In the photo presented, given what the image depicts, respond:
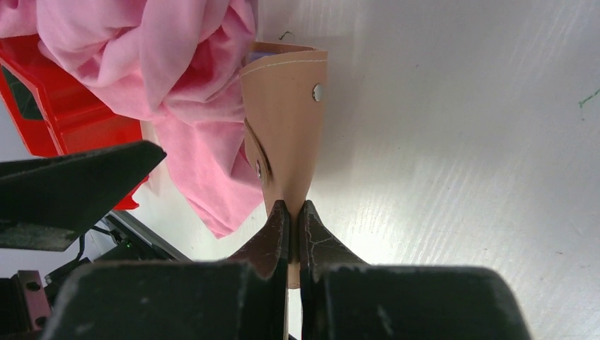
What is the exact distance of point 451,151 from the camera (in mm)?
140

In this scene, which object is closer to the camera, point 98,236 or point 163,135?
point 163,135

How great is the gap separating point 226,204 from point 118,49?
0.502 feet

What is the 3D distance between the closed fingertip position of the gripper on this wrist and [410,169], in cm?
6.2

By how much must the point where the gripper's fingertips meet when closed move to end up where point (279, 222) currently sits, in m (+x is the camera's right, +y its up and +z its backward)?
(-0.005, -0.002, 0.040)

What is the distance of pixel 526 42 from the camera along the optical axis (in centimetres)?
10.7

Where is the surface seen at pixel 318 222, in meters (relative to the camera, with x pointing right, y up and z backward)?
(0.007, -0.018, -0.110)

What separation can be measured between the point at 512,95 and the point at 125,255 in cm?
55.1

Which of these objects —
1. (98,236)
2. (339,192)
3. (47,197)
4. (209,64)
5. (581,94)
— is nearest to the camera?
(581,94)

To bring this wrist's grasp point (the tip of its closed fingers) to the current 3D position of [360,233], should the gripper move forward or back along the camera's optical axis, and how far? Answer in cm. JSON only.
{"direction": "forward", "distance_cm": 4.9}

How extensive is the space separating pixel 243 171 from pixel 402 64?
131 mm

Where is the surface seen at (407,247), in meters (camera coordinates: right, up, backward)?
(0.064, -0.045, -0.181)

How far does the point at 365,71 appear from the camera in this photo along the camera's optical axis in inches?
5.82

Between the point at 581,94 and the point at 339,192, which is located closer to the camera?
the point at 581,94

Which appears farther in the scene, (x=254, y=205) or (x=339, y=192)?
(x=254, y=205)

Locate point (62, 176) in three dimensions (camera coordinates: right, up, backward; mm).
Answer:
(-101, -2, -129)

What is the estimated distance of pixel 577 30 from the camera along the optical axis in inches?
3.88

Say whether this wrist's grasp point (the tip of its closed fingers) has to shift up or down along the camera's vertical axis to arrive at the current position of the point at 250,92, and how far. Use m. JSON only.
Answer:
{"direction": "up", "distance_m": 0.053}

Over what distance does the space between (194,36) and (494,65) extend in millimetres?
125

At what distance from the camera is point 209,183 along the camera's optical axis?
0.898ft

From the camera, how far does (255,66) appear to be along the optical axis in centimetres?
12.6

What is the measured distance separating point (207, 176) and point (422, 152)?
7.37 inches

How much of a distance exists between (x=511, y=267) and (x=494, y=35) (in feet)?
0.354

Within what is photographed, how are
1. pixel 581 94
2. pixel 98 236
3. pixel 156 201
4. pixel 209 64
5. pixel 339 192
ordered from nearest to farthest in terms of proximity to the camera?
pixel 581 94 < pixel 209 64 < pixel 339 192 < pixel 156 201 < pixel 98 236

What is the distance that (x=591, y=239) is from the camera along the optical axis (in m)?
0.122

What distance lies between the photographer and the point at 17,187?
0.397 ft

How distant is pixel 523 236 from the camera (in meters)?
0.137
